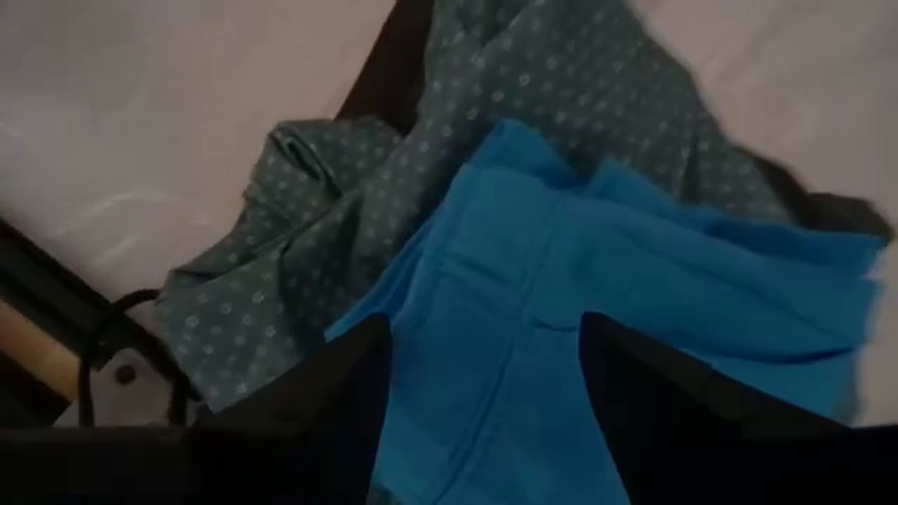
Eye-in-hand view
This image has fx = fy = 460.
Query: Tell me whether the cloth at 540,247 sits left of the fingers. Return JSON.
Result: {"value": false}
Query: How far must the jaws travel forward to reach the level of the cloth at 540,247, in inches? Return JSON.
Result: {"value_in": 1.5}
